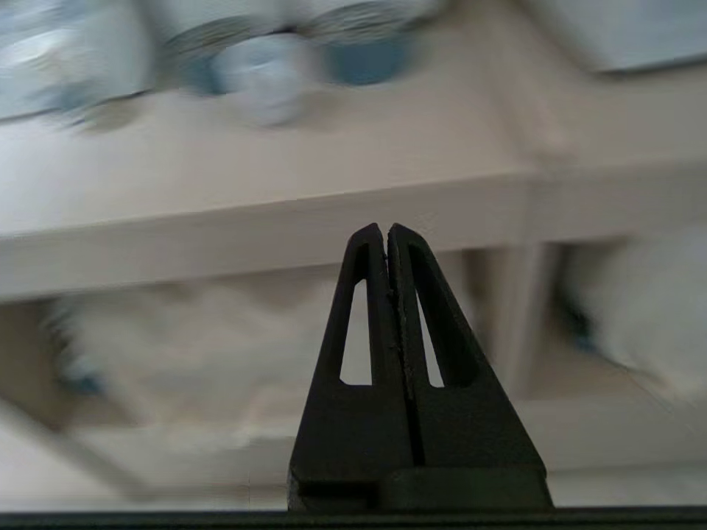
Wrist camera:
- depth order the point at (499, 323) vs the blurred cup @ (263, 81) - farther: The point at (499, 323).
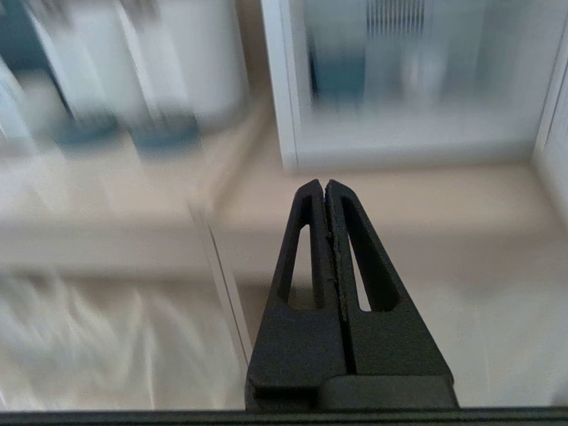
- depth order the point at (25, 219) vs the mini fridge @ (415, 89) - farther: The mini fridge @ (415, 89).
